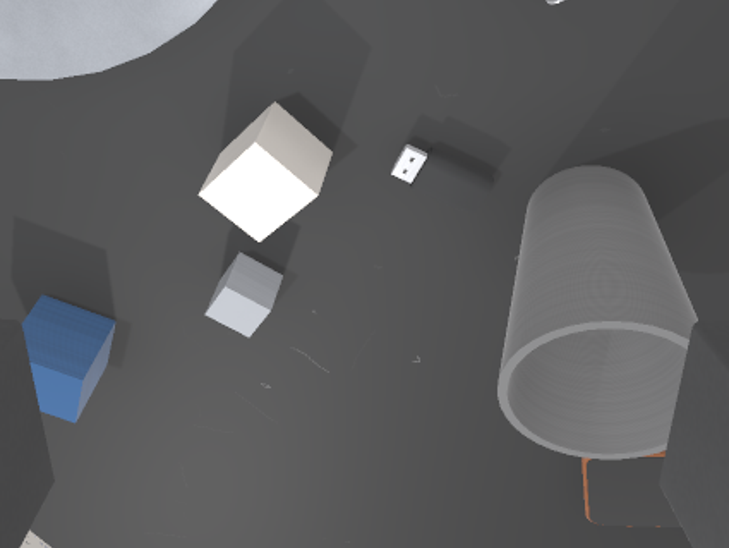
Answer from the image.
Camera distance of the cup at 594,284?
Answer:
22.5 cm.
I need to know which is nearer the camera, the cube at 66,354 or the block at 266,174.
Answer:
The block.
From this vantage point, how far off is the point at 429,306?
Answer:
34.8 cm.
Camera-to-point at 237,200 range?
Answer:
28.4 cm.
